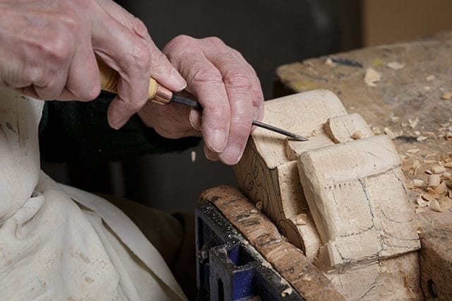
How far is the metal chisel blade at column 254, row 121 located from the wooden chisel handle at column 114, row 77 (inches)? 4.3
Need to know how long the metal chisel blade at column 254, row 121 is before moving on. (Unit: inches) 4.1
